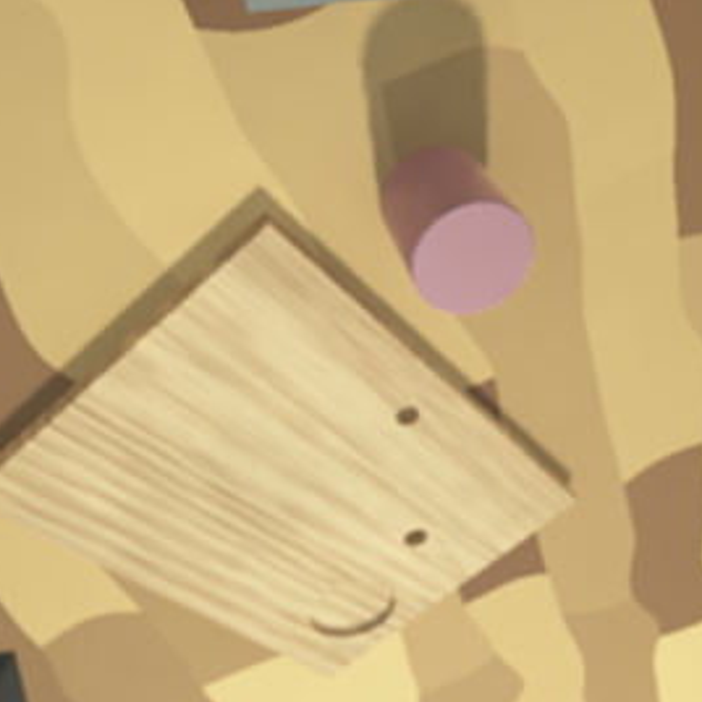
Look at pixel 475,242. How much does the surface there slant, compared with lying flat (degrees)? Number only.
0
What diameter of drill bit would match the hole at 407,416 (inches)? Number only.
0.3
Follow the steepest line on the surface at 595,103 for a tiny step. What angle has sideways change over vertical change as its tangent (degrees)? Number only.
90
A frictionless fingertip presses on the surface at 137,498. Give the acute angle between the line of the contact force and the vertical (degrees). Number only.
0
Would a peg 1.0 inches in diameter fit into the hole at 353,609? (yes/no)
yes
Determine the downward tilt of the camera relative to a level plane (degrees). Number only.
53
